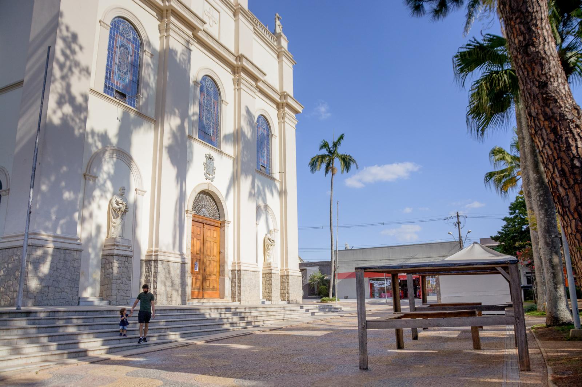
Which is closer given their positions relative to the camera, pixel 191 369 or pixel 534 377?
pixel 534 377

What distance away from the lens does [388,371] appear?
5879mm

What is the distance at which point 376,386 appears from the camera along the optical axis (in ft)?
16.5

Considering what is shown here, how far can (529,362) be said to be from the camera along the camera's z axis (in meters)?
5.71

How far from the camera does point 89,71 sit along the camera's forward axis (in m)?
12.9

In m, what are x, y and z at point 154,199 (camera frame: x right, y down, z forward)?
(-4.63, 0.19, 15.05)

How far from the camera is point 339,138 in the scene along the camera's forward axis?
34.3m

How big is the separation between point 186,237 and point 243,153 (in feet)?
16.8

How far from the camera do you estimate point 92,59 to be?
44.5 ft

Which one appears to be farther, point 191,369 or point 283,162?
point 283,162

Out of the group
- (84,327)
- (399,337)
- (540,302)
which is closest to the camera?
(399,337)

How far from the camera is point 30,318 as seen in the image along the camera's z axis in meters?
8.80

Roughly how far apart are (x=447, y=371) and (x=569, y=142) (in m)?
3.25

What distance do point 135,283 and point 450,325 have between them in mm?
10758

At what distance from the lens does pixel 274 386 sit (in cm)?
532

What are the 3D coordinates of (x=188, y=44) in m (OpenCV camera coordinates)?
(-3.99, -5.82, 17.28)

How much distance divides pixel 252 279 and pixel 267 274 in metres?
1.71

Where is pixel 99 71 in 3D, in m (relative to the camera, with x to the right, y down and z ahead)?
(-5.96, -3.80, 13.80)

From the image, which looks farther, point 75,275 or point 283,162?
point 283,162

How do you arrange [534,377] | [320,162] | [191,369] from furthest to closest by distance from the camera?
[320,162]
[191,369]
[534,377]

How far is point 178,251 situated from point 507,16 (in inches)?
500

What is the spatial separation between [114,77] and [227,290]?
29.8 feet

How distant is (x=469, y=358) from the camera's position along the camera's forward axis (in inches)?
265
